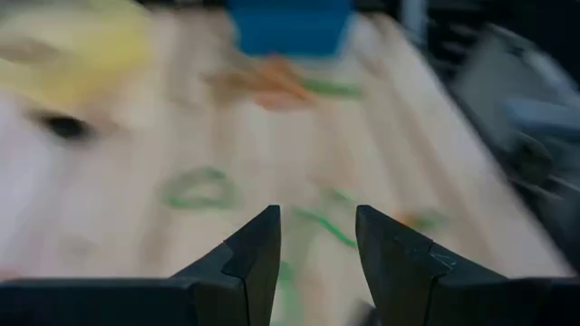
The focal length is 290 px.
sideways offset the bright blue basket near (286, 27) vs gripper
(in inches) Maybe 0.8 in to the left.
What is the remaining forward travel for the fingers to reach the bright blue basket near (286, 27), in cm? The bright blue basket near (286, 27) is 39.4 cm ahead.
